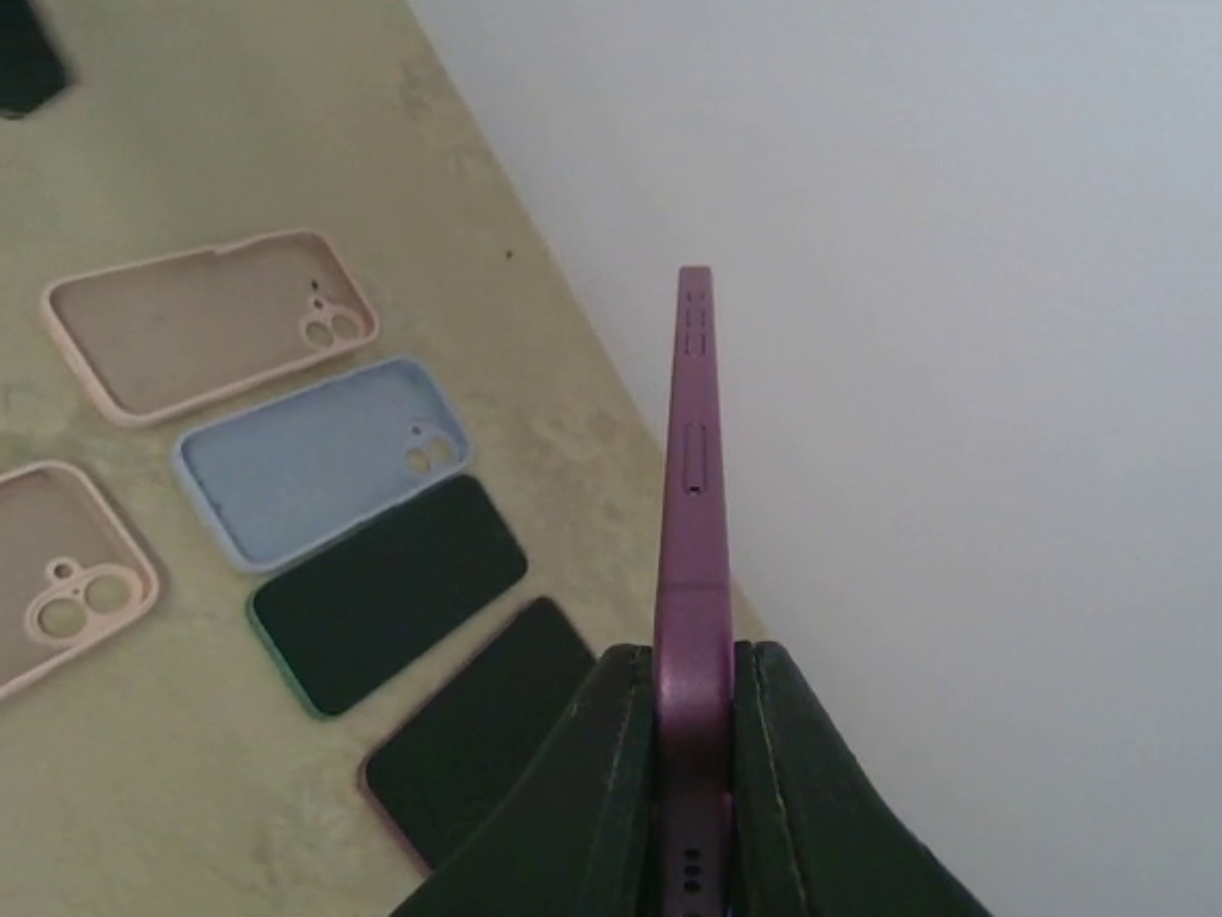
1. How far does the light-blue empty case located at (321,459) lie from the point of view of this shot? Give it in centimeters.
I'd say 43.2 cm.
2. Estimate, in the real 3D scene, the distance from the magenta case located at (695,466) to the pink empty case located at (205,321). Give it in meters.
My estimate is 0.399 m.
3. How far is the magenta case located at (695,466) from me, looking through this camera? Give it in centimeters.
It's 11.0 cm away.
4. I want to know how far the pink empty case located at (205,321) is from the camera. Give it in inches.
The depth is 16.6 in.
